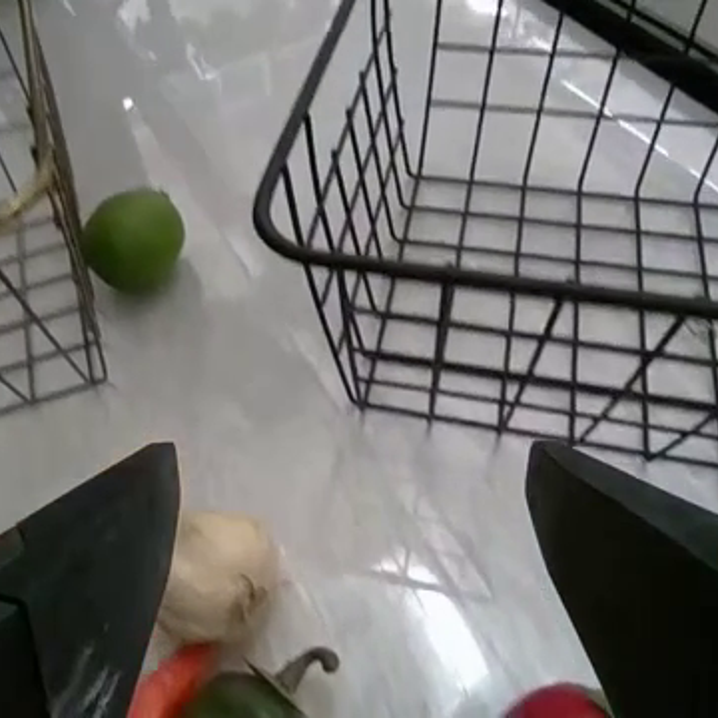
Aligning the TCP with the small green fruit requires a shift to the left.
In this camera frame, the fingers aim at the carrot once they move down.
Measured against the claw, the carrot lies left.
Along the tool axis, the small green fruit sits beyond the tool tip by 0.215 m.
